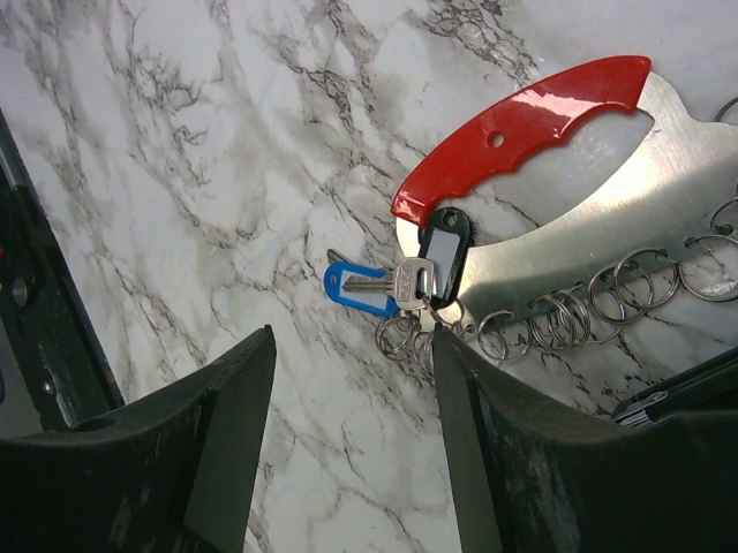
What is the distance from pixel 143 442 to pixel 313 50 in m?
0.233

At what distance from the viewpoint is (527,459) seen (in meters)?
0.061

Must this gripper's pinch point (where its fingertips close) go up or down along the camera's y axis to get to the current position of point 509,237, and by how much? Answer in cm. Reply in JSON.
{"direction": "up", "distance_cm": 3.8}

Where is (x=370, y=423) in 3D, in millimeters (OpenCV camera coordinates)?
(-1, 78, 243)

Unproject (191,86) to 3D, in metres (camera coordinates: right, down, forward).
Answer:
(-0.121, -0.128, 0.300)

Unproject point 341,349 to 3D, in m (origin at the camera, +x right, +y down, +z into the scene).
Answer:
(-0.017, 0.039, 0.249)

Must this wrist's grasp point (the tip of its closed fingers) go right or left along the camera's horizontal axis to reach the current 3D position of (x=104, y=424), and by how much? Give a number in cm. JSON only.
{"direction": "left", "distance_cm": 3.9}

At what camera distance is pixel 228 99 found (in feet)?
0.927

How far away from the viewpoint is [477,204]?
203mm

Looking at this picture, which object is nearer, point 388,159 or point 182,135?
point 388,159

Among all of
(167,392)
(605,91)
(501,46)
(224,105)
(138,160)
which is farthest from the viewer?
(138,160)

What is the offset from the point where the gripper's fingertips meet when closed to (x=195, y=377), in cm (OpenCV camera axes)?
(-3.4, 0.3, -4.7)

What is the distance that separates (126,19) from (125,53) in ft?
0.081

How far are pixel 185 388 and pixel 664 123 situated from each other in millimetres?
179

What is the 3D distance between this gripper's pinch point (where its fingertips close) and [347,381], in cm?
10.7

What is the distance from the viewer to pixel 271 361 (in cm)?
14.4

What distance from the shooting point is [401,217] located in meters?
0.218

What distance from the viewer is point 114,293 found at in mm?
370

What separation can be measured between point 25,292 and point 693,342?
21.43 inches

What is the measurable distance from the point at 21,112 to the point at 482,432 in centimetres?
54.3

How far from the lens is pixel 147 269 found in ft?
1.126

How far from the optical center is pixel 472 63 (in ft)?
0.654

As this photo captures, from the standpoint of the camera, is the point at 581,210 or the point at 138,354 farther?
the point at 138,354

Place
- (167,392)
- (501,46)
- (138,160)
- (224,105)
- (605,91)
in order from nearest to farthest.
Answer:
(167,392), (605,91), (501,46), (224,105), (138,160)

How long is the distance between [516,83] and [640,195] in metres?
0.068

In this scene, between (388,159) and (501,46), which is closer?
(501,46)

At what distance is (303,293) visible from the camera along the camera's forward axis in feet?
0.856
